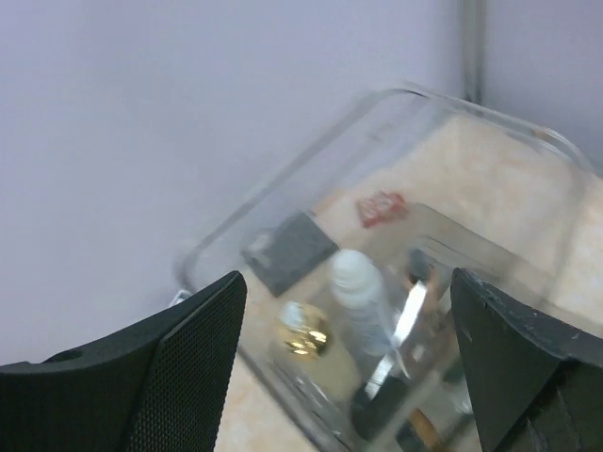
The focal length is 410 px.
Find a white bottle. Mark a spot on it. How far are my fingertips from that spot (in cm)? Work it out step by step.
Where the fingertips would meet: pixel (347, 279), depth ≈ 14.9 cm
White bottle: pixel (356, 278), depth ≈ 32.7 cm
Ahead = object depth − fingertip depth = 32.7 − 14.9 = 17.8 cm
Right of the fingertips ≈ 0.7 cm
Down from the fingertips ≈ 2.2 cm
Distance = √(ahead² + right² + down²) = √(17.8² + 0.7² + 2.2²) = 17.9 cm
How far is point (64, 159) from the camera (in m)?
0.470
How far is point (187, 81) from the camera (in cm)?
50.6
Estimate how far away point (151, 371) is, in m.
0.078
